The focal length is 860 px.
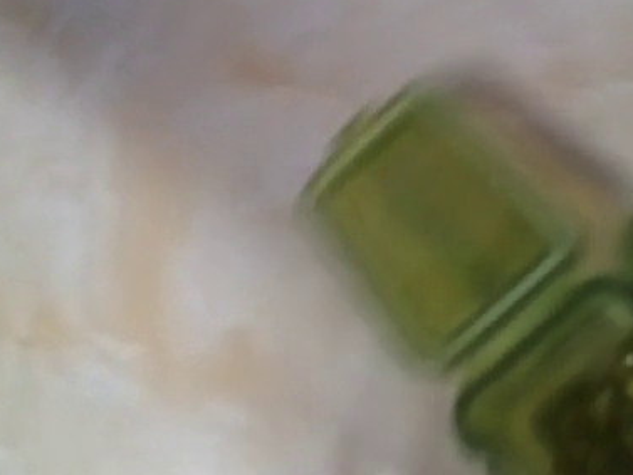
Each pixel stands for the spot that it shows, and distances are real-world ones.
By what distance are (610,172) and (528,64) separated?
0.078ft

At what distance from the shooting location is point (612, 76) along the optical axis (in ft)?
0.413

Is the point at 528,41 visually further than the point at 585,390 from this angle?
Yes

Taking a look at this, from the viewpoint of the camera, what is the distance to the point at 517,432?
4.02 inches

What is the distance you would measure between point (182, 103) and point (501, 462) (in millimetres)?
105

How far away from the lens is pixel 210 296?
6.23 inches

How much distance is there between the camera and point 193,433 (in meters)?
0.152

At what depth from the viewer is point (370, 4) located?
0.156 metres

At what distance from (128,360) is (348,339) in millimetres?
50

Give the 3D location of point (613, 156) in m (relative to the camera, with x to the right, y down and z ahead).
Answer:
(0.044, -0.012, 0.123)

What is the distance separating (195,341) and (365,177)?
5.0 centimetres

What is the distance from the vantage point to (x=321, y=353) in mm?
142

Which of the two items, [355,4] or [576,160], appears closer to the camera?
[576,160]

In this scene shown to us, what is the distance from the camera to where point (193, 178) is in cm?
16.9

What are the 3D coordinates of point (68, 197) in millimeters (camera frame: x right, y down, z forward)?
(-56, -9, 188)

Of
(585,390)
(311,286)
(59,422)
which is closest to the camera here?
(585,390)

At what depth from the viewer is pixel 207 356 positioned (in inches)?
6.11

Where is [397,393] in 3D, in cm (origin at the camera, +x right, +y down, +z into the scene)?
(1.3, 2.4, 13.3)

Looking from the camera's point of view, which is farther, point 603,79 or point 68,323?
point 68,323

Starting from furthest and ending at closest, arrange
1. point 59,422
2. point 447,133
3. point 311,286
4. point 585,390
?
point 59,422
point 311,286
point 447,133
point 585,390

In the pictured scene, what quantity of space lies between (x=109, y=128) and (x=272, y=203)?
0.171 ft

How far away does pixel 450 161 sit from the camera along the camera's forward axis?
122mm

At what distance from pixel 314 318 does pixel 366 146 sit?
0.032 meters
